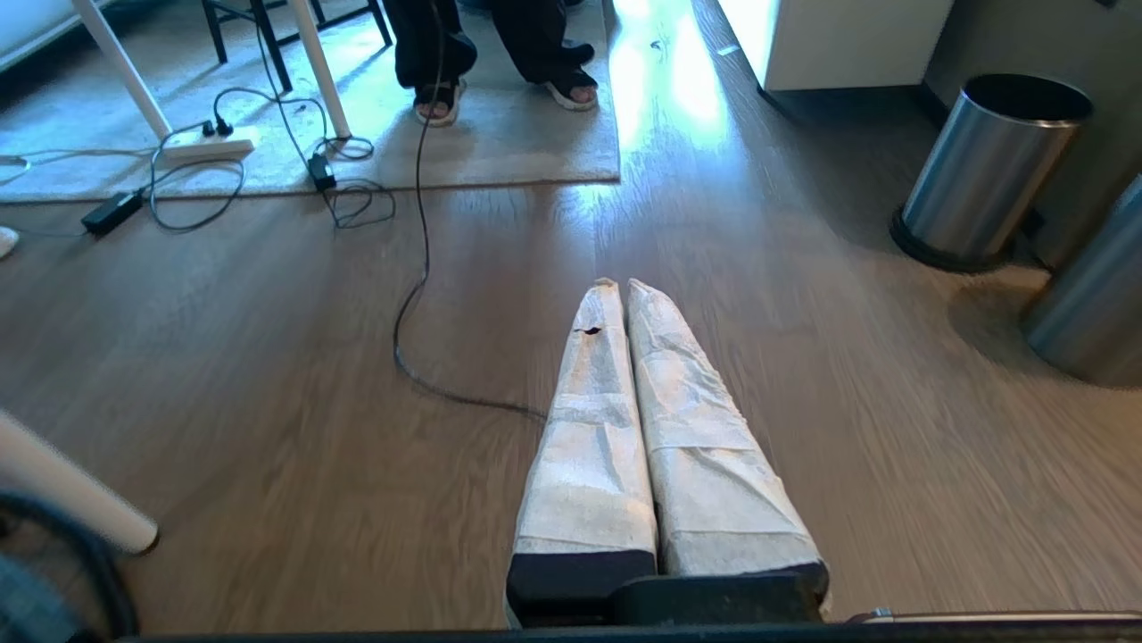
Q1. please estimate depth for the grey rug @ (517, 141)
Report lengths in metres. Number only.
A1. 1.51

Q2. the bin @ (957, 221) how wide
Report lengths in metres. Number only.
A2. 0.19

Q3. Determine the distance from the bin @ (957, 221) to the grey rug @ (517, 141). Report lengths in metres. Number only.
A3. 1.01

Q4. From this vantage point, how far off is the bin @ (957, 221) in metres? Number only.
A4. 1.08

